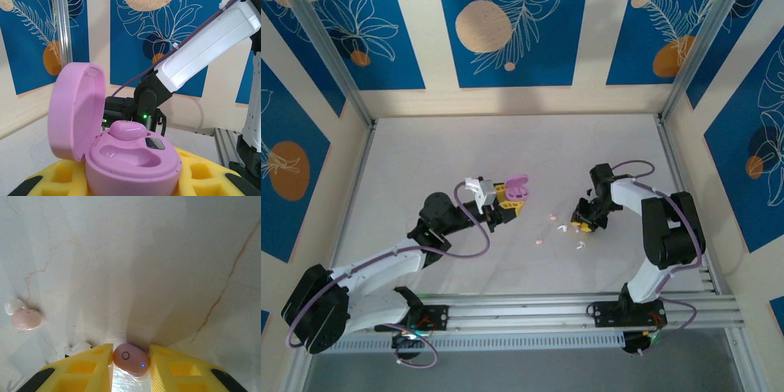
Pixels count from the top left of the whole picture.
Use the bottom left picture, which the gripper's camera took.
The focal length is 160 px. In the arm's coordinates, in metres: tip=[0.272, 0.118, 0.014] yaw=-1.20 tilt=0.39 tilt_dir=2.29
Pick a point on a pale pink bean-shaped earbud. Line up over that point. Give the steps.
Pale pink bean-shaped earbud: at (130, 358)
Going straight down, the gripper lands at: (132, 351)
Offset right in the image ≈ 0.001 m
Offset up in the image ≈ 0.002 m
Image right, in the arm's axes = (cos(yaw), sin(yaw)) = (cos(-1.20), sin(-1.20)) = (0.362, -0.932)
Image up, in the arm's axes = (-sin(yaw), cos(yaw)) = (0.932, 0.362)
Move = offset right × image right + offset up × image up = 0.001 × (0.362, -0.932) + 0.002 × (0.932, 0.362) = (0.002, 0.000) m
Target = tip + move = (0.272, 0.118) + (0.002, 0.000) = (0.274, 0.118) m
Distance to move = √(0.002² + 0.000²) = 0.002 m
Already lined up (within 0.02 m)? 0.002 < 0.02, so yes
